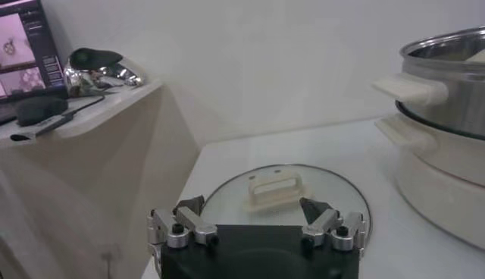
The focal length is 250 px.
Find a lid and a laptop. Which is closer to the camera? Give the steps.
Lid: pixel (256, 199), depth ~ 40.4 cm
Laptop: pixel (31, 69), depth ~ 63.9 cm
Depths: 40.4 < 63.9
Closer: lid
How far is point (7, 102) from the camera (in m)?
0.64
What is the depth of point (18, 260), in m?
0.87
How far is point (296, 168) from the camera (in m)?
0.52
